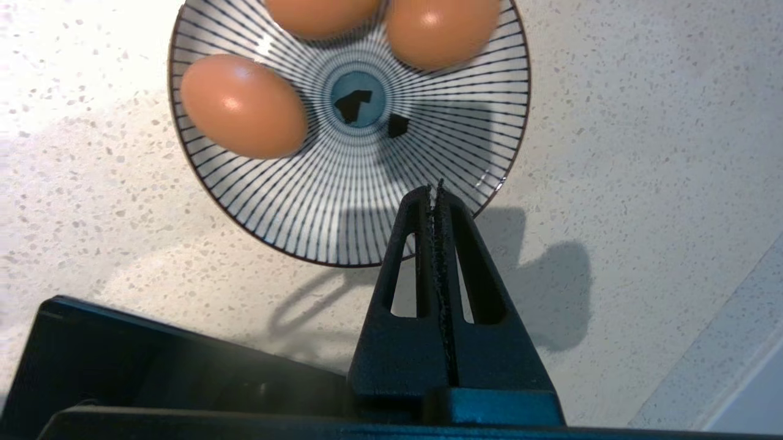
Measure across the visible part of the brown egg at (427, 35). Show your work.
Real size ≈ 5.0 cm
Edge pixels: (387, 35), (491, 35)
Size in the image = 491 - 387 = 104 px
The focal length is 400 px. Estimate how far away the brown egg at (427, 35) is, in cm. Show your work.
Distance from the camera = focal length * real size / size in the image = 400 * 5.0 / 104 = 19.2 cm
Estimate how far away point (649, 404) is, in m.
0.38
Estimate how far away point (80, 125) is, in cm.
20.2
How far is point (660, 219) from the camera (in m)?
0.31
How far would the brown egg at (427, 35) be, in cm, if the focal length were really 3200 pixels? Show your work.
Distance from the camera = focal length * real size / size in the image = 3200 * 5.0 / 104 = 153.8 cm
